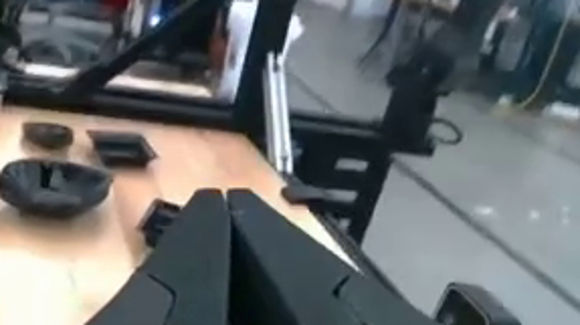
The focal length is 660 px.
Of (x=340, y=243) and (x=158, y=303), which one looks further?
(x=340, y=243)

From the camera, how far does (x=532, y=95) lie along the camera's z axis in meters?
4.319

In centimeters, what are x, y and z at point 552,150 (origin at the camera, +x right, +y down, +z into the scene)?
(149.0, -8.2, 413.3)

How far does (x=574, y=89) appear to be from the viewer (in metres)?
4.262

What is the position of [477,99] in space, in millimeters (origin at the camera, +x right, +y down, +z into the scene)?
(1148, -402, 4364)

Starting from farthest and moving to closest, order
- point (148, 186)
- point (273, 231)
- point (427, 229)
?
1. point (427, 229)
2. point (148, 186)
3. point (273, 231)

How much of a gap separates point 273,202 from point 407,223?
7.420ft

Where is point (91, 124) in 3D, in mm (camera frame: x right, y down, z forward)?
(-226, -43, 722)

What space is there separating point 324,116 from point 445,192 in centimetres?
251.7

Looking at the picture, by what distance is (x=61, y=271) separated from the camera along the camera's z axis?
17.66 inches

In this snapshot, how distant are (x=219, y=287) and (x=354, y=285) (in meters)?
0.014

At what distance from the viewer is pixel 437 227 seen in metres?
2.906

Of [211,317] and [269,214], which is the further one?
[269,214]

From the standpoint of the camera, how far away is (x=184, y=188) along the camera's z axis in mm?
633

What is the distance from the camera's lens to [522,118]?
4317mm

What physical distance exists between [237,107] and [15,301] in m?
0.462

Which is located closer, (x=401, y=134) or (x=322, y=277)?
(x=322, y=277)

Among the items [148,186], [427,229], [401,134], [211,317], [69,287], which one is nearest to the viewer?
[211,317]

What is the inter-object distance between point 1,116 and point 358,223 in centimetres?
51.2

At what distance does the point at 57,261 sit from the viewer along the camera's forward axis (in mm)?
457

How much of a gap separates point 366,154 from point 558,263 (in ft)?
7.395

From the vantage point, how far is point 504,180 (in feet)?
12.026

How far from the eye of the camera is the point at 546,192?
3633 millimetres
